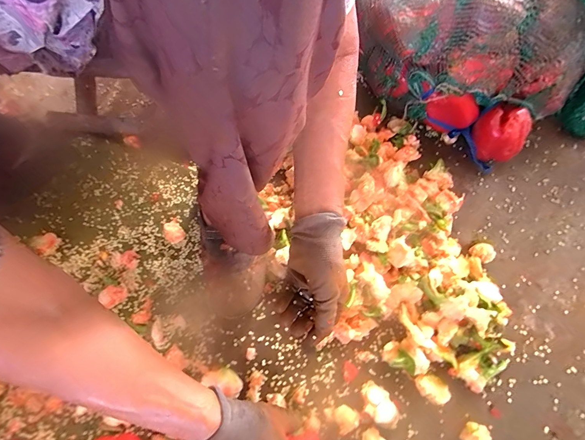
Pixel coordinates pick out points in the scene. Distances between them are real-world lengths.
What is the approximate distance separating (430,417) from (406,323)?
13.0cm

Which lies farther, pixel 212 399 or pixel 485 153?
pixel 485 153

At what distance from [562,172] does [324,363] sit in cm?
54.5

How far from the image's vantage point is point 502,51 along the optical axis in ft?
1.46

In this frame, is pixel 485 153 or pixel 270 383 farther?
pixel 485 153

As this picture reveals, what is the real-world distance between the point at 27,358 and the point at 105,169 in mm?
397

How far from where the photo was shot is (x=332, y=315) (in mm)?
351

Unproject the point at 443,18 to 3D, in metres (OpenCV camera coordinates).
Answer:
(0.212, -0.282, 0.430)

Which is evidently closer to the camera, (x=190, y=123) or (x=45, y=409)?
(x=190, y=123)

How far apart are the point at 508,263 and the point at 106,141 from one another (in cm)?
72.6

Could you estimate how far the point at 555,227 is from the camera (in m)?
0.52

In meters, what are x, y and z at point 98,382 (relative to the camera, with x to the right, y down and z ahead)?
(-0.153, 0.128, 0.243)

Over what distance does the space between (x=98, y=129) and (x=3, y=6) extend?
40.7 cm

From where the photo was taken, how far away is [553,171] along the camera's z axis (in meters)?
0.56

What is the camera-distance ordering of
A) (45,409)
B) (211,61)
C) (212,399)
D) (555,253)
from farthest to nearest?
(555,253), (45,409), (212,399), (211,61)

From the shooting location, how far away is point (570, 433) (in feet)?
1.37

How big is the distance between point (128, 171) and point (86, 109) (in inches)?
5.66

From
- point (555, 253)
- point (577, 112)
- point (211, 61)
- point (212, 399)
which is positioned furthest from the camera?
point (577, 112)

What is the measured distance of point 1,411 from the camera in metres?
0.41

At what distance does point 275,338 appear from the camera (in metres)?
0.46

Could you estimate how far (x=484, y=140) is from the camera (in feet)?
1.71

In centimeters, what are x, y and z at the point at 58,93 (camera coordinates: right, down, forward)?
(-46.4, -25.1, 61.5)

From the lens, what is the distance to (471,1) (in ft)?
1.37
